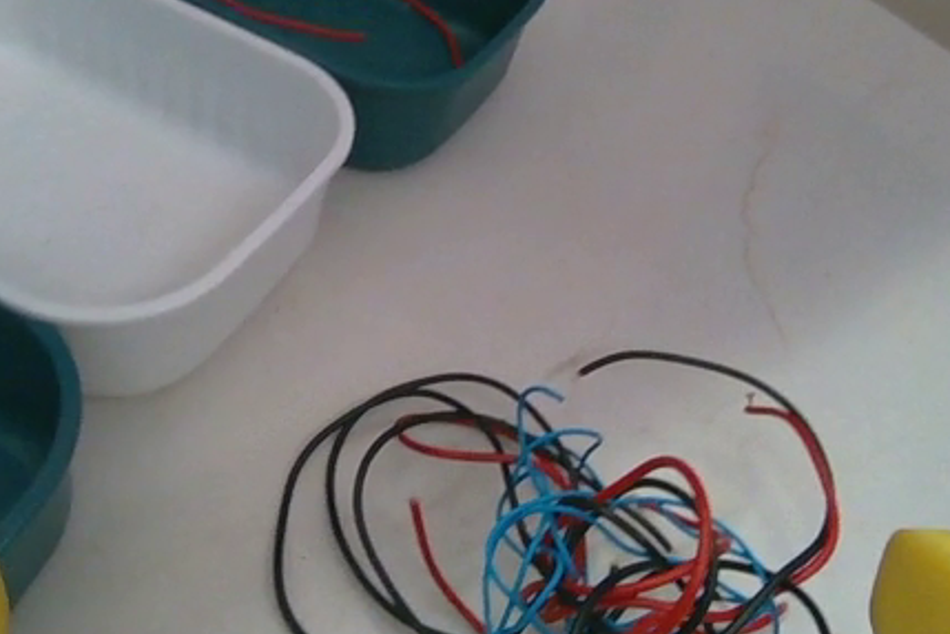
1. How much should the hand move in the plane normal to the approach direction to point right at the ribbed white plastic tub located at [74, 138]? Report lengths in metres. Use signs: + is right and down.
-0.165, 0.054
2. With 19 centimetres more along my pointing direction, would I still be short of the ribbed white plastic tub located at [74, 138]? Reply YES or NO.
YES.
